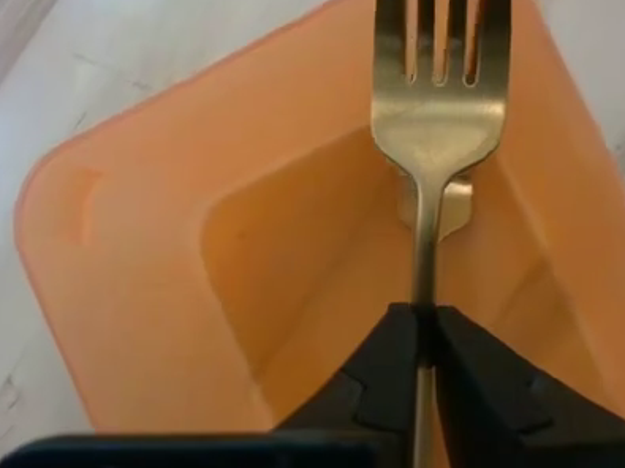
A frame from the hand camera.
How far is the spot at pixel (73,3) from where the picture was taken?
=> 20.1 centimetres.
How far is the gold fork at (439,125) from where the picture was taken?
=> 10.0 centimetres.
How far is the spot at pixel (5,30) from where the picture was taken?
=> 20.7 centimetres.
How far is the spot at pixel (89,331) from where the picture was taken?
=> 19.7 centimetres.
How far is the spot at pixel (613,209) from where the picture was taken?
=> 15.4 centimetres.
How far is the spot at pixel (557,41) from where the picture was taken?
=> 15.9 centimetres.
